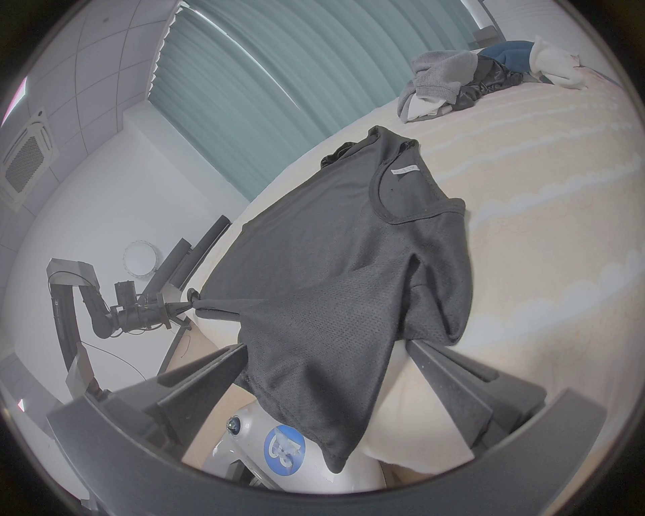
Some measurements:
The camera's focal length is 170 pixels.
What's nearer the camera in this picture, point (312,163) or point (428,337)? Answer in a sentence.
Point (428,337) is closer.
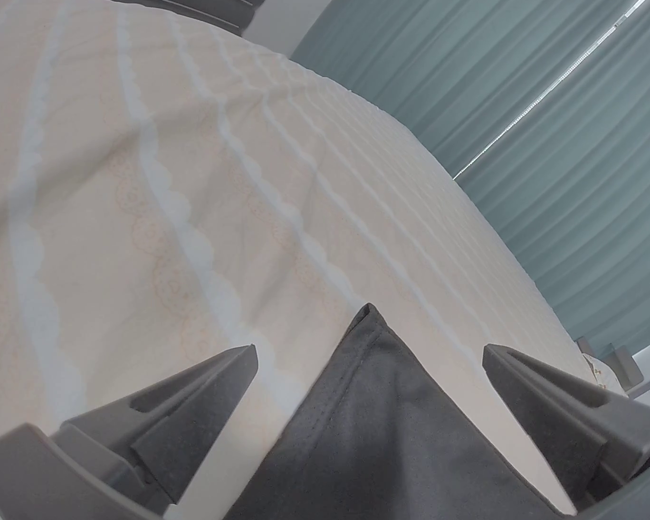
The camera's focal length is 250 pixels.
What's nearer the camera in this picture, point (243,312) or point (408,138)? Answer in a sentence.
Point (243,312) is closer.
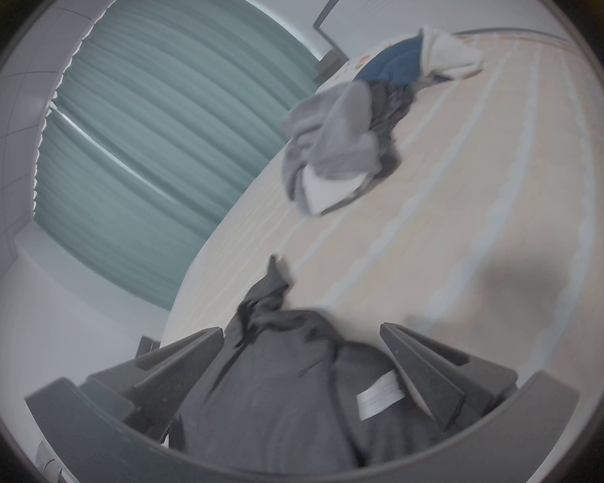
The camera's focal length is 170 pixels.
What's nearer the camera in this picture, point (320,362) or point (156,223)? Answer in a sentence.
Point (320,362) is closer.
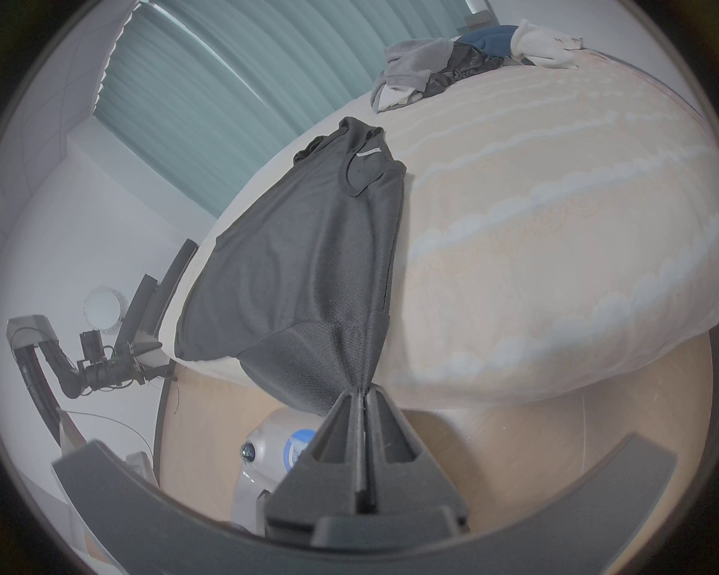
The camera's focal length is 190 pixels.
What's nearer the camera in this picture, point (437,221) or point (454,295)? Answer in a sentence.
Point (454,295) is closer.
